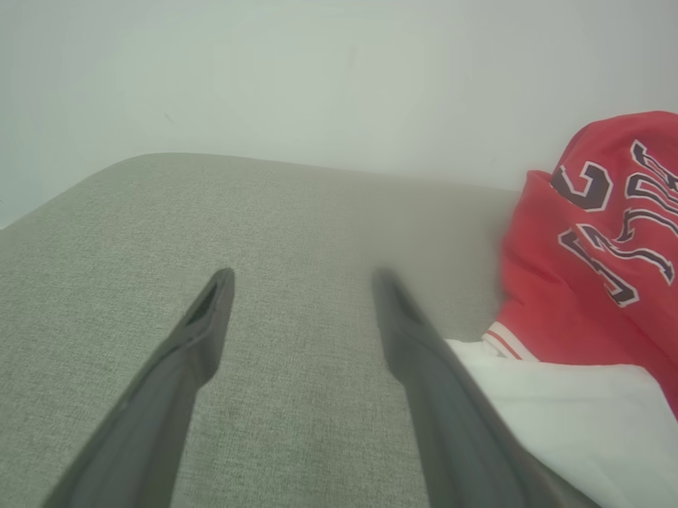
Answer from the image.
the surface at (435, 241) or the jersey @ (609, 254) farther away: the surface at (435, 241)
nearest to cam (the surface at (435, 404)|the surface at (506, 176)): the surface at (435, 404)
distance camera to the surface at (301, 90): 57.5 cm
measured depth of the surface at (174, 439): 6.4 cm
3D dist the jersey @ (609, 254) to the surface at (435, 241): 12.5 cm
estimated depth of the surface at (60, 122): 58.7 cm
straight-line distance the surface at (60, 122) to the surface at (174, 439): 77.8 cm
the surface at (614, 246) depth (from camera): 24.6 cm
